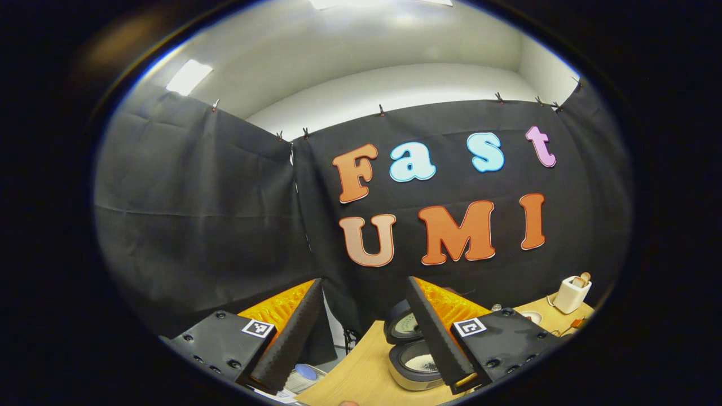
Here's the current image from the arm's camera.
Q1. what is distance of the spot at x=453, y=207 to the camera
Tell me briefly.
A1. Roughly 0.727 m.

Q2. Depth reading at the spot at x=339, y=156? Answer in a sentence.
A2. That's 0.985 m.

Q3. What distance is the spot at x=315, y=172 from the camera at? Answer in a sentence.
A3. That's 1.056 m.

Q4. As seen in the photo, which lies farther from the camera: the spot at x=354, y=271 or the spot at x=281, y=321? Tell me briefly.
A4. Looks like the spot at x=354, y=271.

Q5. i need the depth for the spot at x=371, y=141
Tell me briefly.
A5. Approximately 0.930 m.

